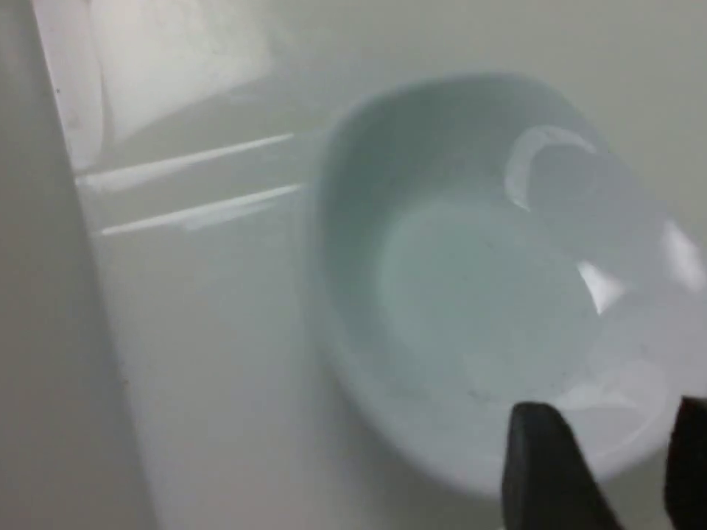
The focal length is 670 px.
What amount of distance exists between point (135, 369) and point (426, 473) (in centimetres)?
10.1

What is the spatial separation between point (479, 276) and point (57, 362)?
14.3 centimetres

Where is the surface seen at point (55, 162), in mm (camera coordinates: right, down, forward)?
(-104, -36, 238)

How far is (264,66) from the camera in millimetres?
253

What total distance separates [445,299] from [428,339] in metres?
0.01

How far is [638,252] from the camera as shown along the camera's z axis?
0.24 metres

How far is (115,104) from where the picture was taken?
0.804 ft

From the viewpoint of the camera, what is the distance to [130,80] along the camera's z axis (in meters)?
0.25

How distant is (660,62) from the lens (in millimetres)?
266

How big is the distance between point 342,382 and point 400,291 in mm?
37

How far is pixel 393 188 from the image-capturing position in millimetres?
239

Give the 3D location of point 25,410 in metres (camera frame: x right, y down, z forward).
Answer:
(-0.103, 0.046, 0.214)

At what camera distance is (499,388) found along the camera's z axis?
0.730ft

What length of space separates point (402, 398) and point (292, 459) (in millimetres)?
41

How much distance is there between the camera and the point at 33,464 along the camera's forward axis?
0.21 metres

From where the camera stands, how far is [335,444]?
22.0cm

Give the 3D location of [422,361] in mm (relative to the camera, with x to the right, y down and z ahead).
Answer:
(23, 32, 224)

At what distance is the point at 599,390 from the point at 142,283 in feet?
0.52
